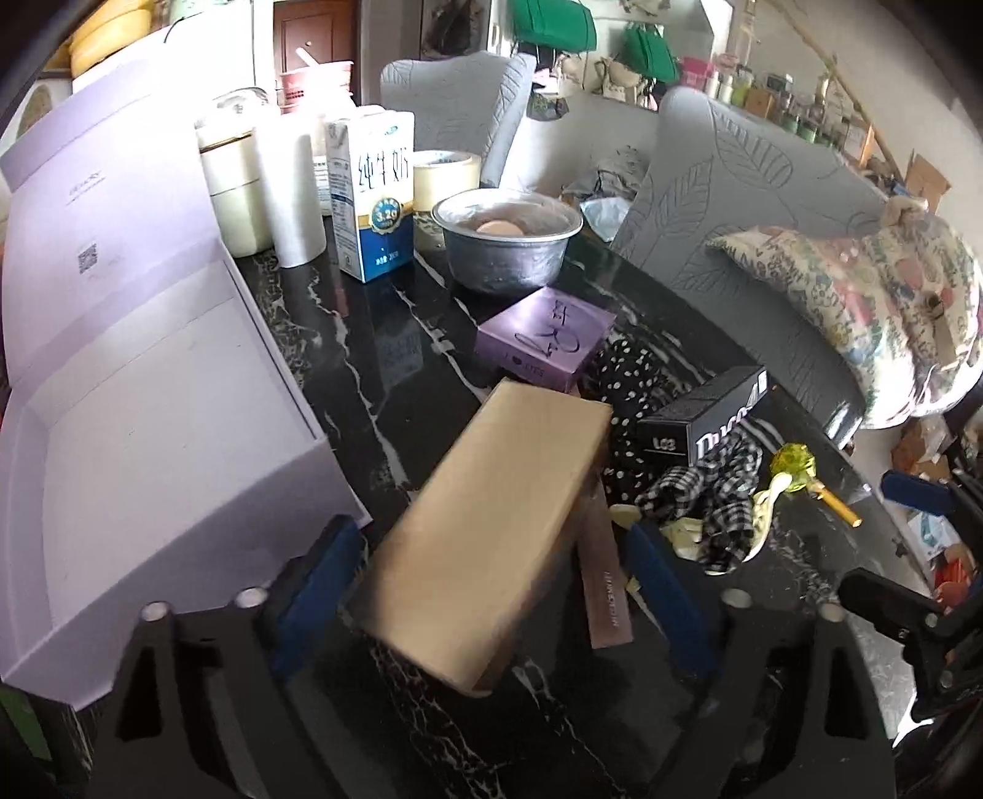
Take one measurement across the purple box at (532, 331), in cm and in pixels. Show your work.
True span ≈ 5.3 cm
Endpoints: (495, 315), (592, 357)
Span in pixels = √((592 - 495)² + (357 - 315)²) = 106 px
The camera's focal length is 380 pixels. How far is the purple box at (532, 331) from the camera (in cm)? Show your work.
Distance from the camera = focal length · true span / span in pixels = 380 · 5.3 / 106 = 19.0 cm
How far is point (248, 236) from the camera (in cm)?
25.9
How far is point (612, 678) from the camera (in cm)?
11.2
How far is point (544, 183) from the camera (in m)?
1.91
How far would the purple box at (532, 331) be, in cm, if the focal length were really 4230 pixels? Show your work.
Distance from the camera = focal length · true span / span in pixels = 4230 · 5.3 / 106 = 211.5 cm
